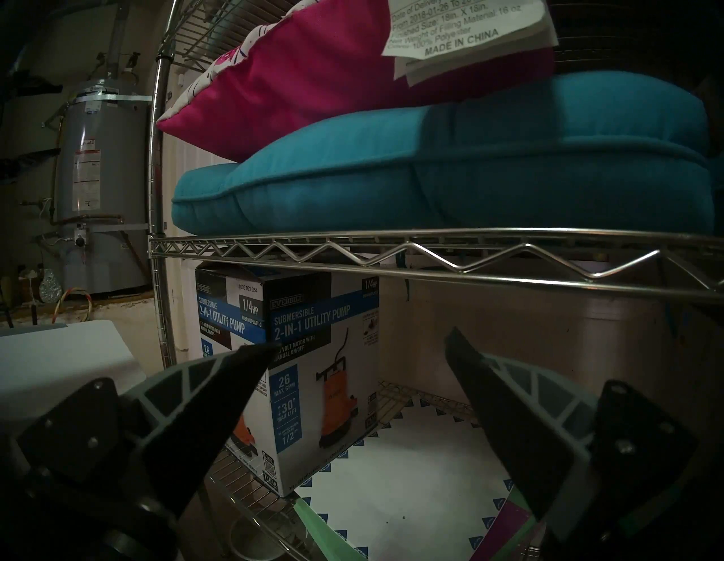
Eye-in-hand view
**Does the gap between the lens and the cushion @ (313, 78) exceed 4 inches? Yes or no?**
Yes

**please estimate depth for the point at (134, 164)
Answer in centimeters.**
The distance between the lens and the point at (134, 164) is 166.1 centimeters.

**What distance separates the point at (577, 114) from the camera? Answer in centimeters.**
Looking through the camera, the point at (577, 114) is about 9.0 centimeters away.

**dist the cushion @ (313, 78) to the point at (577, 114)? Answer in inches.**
Between the cushion @ (313, 78) and the point at (577, 114), the distance is 7.6 inches.

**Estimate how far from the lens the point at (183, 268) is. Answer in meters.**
The range from the camera to the point at (183, 268) is 1.626 meters.

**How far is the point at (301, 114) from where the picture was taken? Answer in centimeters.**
The point at (301, 114) is at a depth of 23.9 centimeters.

